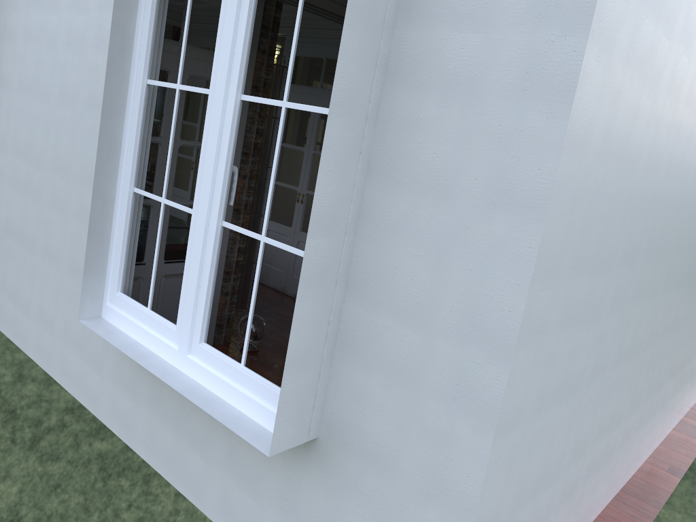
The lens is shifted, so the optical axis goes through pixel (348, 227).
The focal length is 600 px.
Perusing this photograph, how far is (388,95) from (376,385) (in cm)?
106

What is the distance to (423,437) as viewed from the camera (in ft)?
6.83

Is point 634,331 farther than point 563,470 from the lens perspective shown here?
Yes

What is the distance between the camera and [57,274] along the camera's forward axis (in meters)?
3.86

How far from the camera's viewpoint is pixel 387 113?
2.17 m

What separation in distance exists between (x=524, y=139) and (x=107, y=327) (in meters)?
2.32

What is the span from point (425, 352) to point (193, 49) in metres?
2.93

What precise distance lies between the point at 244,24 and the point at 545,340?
1.70 meters

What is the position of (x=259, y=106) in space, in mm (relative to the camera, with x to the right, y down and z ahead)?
(-682, -930, 4624)

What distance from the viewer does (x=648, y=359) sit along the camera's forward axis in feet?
11.3

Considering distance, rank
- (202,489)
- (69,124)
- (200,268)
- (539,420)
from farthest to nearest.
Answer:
1. (69,124)
2. (202,489)
3. (200,268)
4. (539,420)

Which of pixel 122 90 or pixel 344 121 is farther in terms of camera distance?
pixel 122 90

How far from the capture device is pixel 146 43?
9.70ft

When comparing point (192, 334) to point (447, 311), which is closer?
point (447, 311)

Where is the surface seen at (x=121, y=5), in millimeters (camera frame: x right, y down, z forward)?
(-1095, -1074, 2907)

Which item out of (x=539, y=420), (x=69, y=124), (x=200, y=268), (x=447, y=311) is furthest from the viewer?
(x=69, y=124)

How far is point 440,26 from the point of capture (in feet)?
6.65

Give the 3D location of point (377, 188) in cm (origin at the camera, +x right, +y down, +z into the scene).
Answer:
(11, -14, 220)

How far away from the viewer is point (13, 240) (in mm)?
4301

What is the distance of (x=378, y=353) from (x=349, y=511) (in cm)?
64

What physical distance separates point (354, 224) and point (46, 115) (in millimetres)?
2716

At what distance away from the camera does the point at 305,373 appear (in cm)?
224

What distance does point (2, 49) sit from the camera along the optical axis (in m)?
4.40
